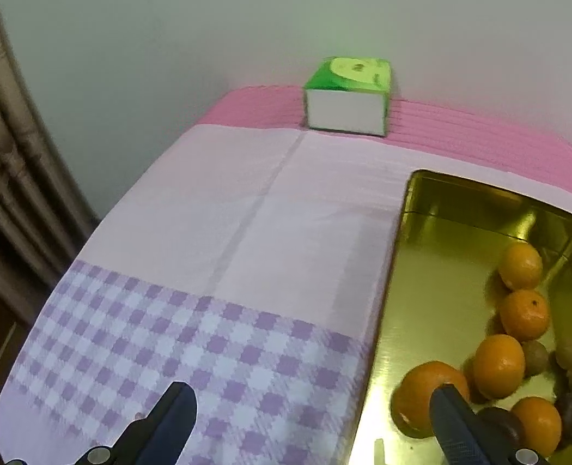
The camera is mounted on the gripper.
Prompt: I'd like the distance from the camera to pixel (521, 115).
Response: Approximately 38.6 centimetres

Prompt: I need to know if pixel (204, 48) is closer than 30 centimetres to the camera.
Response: No

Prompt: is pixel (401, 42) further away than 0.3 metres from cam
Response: Yes

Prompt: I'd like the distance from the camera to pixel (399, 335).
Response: Approximately 20.4 centimetres

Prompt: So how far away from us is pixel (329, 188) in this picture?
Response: Approximately 31.5 centimetres

